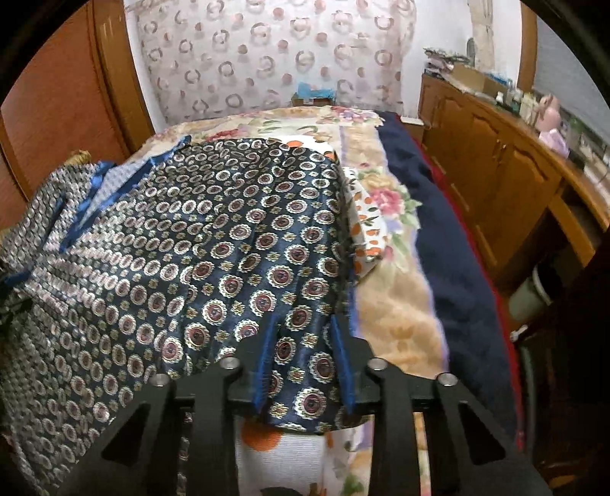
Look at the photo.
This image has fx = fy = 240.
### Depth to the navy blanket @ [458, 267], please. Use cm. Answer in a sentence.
The navy blanket @ [458, 267] appears at a camera distance of 41.3cm.

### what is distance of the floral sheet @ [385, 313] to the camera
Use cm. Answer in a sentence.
From the viewpoint of this photo, the floral sheet @ [385, 313] is 38.3cm away.

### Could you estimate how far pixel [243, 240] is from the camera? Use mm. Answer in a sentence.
The depth of pixel [243, 240] is 163mm.

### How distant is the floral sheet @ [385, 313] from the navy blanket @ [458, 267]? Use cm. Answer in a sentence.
The Euclidean distance from the navy blanket @ [458, 267] to the floral sheet @ [385, 313] measures 19.5cm.

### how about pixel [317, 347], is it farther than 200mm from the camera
No

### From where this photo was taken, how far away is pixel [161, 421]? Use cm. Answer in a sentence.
Pixel [161, 421] has a depth from the camera of 4.5cm.

